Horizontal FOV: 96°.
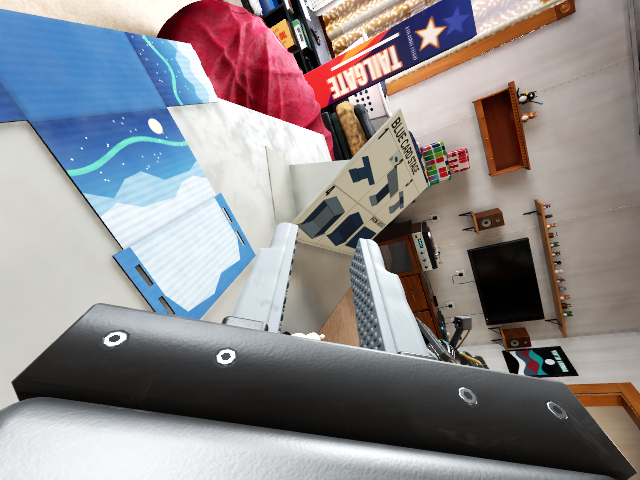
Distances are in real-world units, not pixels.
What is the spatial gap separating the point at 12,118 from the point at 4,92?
0.83 inches

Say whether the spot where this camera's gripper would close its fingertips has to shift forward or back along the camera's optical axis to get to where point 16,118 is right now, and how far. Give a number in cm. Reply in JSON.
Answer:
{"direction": "forward", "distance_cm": 7.8}

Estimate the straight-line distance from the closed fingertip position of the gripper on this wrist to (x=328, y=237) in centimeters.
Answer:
52.5

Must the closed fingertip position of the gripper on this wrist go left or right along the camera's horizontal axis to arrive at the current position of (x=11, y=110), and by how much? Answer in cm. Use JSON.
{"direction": "left", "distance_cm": 24.6}

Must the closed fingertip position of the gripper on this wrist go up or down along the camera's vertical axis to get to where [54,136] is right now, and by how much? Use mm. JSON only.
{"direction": "up", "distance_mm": 94}

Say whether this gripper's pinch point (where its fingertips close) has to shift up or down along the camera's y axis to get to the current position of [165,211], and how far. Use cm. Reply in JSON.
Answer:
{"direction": "up", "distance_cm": 3.7}

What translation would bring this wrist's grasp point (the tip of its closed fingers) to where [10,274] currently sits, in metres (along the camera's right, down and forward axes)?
(-0.224, 0.021, 0.054)

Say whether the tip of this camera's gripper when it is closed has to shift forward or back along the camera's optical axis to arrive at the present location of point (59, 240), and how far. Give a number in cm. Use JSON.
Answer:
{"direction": "forward", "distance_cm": 8.5}

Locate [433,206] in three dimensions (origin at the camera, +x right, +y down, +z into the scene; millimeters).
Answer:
(1219, -360, 3102)

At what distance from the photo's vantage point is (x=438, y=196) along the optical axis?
10.012ft

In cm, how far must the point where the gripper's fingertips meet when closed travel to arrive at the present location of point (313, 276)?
48.8

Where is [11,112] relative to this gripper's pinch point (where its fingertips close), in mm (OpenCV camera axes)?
(-246, -105, 76)

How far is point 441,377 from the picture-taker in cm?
6.4

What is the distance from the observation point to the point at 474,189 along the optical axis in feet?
9.595

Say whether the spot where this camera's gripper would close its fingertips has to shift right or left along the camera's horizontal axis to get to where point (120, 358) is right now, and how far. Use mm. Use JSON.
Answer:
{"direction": "left", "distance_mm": 38}

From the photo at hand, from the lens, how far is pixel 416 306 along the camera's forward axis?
302.6 centimetres

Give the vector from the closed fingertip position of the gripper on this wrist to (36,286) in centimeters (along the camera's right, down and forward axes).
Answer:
(-21.6, 3.1, 6.5)

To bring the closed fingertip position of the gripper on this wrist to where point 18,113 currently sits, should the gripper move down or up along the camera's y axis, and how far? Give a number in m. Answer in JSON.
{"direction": "up", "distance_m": 0.106}
